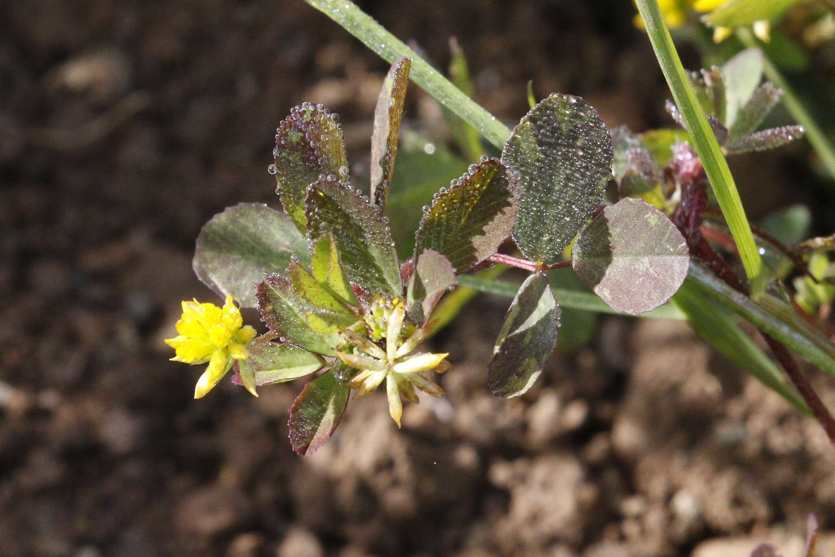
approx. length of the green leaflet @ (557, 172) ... 0.4 in
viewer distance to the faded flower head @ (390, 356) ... 2.6 in
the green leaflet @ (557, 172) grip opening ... 0.3 in
